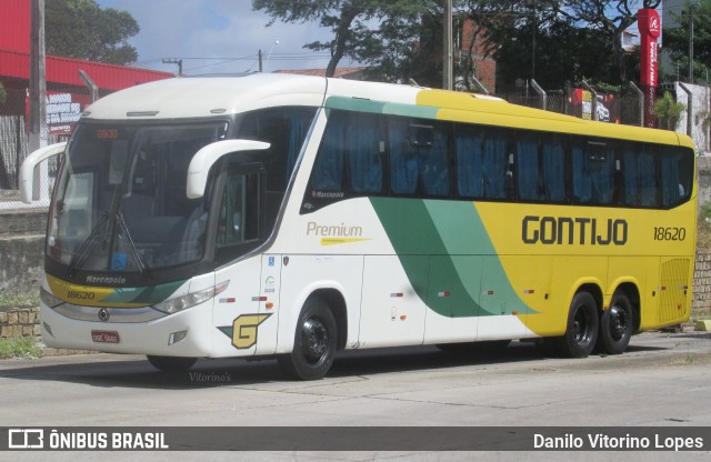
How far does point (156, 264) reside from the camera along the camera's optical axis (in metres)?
12.8

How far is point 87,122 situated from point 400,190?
14.0 feet

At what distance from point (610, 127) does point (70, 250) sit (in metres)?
10.2

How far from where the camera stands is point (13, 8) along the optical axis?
148ft

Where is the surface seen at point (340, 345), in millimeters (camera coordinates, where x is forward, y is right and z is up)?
(14656, -192, -1473)

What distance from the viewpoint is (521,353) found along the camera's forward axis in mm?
20453

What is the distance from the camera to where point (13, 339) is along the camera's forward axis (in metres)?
17.6

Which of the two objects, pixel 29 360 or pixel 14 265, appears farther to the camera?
pixel 14 265

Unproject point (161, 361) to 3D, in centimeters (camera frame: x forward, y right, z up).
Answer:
(1510, -256, -172)

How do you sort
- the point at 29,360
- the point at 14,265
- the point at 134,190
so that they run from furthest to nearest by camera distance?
1. the point at 14,265
2. the point at 29,360
3. the point at 134,190

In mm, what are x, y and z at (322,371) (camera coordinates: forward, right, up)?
(14203, -407, -1745)

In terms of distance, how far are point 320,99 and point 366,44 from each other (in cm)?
4614

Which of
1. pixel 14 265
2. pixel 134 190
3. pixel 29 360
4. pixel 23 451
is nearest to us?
pixel 23 451

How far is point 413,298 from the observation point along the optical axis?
1566cm

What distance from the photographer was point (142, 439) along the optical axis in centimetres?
941

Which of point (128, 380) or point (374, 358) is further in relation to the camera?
point (374, 358)

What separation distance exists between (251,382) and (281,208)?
2.23 metres

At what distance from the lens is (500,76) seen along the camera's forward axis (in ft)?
212

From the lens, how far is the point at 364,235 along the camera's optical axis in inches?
584

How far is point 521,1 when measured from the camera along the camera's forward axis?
61.2 meters

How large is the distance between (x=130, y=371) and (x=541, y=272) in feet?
22.0

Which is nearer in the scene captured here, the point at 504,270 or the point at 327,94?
the point at 327,94

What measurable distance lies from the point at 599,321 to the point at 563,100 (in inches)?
705
